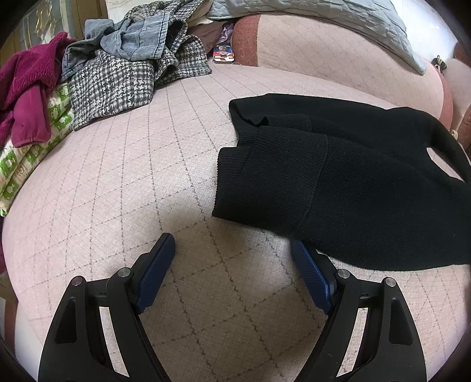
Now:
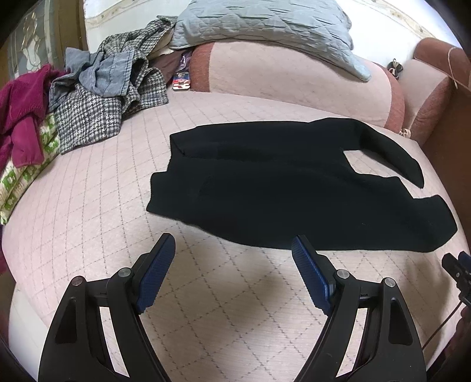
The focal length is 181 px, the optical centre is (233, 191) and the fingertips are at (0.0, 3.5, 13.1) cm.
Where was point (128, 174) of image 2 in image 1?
[167, 151]
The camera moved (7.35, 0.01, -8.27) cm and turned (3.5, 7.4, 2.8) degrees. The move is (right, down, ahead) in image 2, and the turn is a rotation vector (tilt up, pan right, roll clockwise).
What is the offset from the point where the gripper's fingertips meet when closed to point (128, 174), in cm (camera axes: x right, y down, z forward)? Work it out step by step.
Match in image 1: (167, 151)
Lens distortion: too large to triangulate
Depth by eye ≈ 25.0 cm
Right of the camera ≈ -16.5 cm
Down from the camera ≈ -2.8 cm
Offset = (right, down, depth) - fingertips = (-16.5, -2.8, 25.0) - (0.0, 3.5, 13.1) = (-16.5, -6.3, 11.9) cm
Would closing now pinch that exact spot? no
